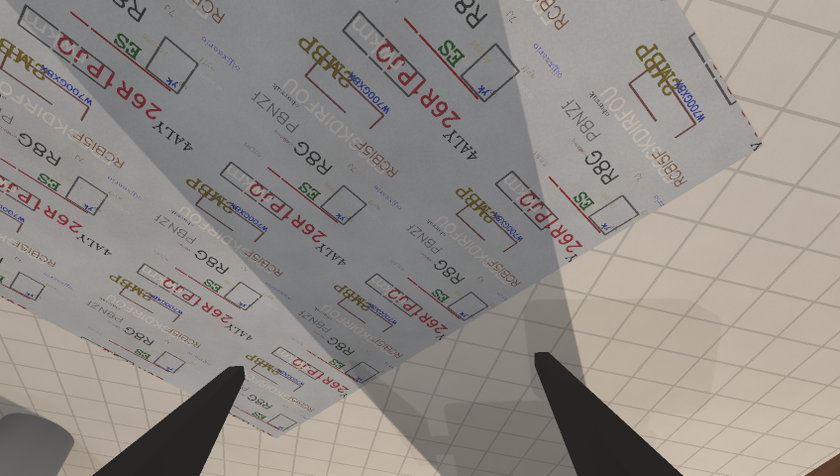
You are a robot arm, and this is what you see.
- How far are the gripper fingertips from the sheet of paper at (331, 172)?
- 7.5 centimeters
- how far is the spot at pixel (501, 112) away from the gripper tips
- 9.3 centimeters
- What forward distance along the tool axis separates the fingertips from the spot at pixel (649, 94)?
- 1.9 centimeters
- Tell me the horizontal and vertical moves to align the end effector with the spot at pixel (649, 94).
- 8.6 centimeters right, 8.7 centimeters up
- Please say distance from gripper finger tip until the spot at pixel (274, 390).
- 13.9 centimeters
